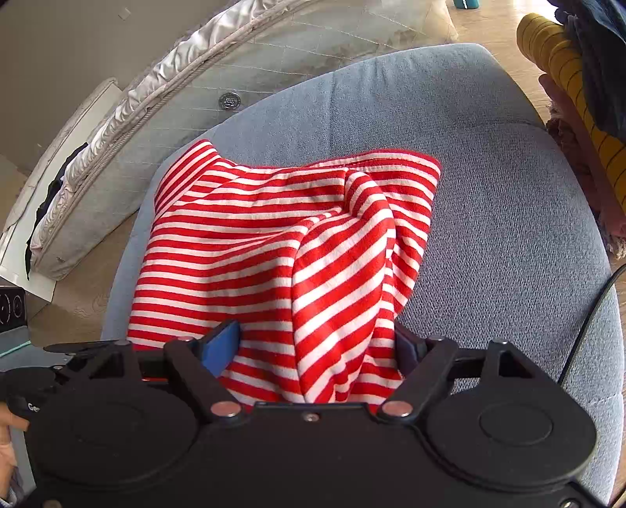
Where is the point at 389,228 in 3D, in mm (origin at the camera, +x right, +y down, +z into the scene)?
(36, -12, 129)

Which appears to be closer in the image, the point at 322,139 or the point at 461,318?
the point at 461,318

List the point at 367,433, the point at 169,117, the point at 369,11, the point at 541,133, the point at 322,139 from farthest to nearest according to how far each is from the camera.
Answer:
the point at 169,117, the point at 369,11, the point at 322,139, the point at 541,133, the point at 367,433

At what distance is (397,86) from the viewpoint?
241mm

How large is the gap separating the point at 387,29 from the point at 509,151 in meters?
0.389

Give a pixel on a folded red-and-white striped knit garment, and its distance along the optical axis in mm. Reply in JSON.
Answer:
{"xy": [254, 250], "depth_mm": 138}

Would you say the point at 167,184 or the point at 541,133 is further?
the point at 167,184

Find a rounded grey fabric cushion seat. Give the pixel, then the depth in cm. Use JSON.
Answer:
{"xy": [489, 203], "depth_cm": 15.4}

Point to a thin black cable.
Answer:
(587,324)

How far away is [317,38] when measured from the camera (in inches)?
15.63

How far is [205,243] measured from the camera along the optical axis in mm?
180

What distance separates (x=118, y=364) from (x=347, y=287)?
90 mm

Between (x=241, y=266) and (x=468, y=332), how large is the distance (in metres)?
0.121

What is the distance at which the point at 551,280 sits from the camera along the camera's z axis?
0.118 m

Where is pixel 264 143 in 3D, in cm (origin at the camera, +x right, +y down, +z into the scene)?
(-5.1, -12.3, 30.0)

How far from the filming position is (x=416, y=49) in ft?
0.857

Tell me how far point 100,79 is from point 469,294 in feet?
10.361

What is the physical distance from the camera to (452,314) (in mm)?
141

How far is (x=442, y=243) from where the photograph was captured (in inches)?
6.34

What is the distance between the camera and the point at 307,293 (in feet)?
0.387
